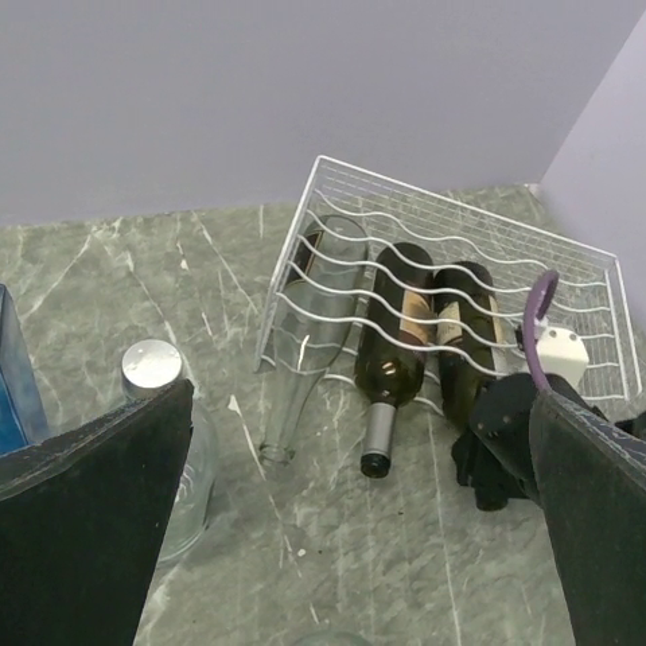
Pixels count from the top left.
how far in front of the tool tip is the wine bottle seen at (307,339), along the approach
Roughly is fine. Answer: 28 cm
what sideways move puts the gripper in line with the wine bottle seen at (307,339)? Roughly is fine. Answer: 7 cm left
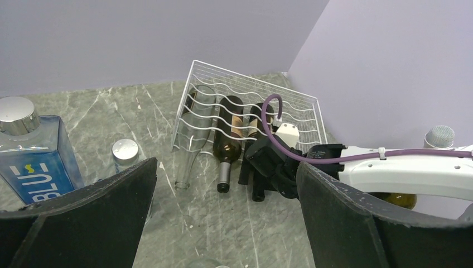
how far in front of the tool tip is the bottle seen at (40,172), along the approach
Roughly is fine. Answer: 6 cm
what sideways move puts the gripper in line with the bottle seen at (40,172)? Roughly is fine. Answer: 22 cm left
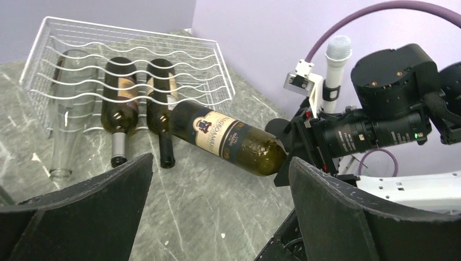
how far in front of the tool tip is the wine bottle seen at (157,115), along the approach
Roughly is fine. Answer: 26 cm
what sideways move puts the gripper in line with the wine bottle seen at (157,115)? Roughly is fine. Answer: 15 cm left
